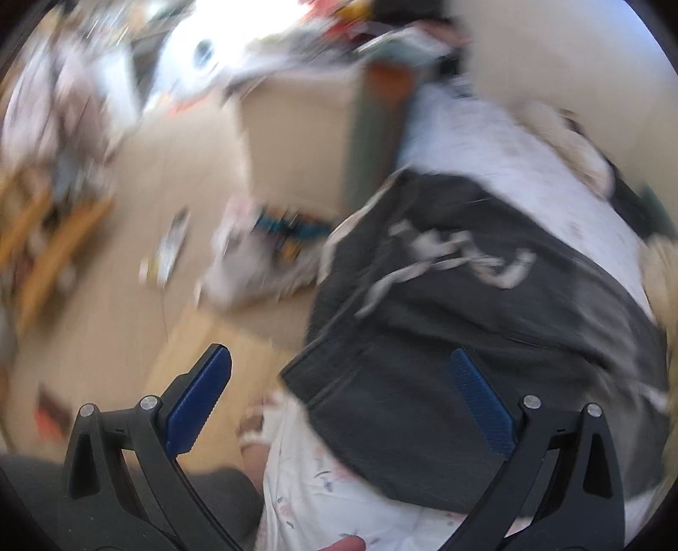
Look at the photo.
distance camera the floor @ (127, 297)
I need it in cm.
Its depth is about 68cm.
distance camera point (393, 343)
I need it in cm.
Its depth is about 24cm.
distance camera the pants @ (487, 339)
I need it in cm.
Its depth is about 25cm.
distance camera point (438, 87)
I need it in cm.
Its depth is about 86cm.
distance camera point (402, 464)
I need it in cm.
Its depth is about 18cm.
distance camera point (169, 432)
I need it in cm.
Its depth is about 5cm.
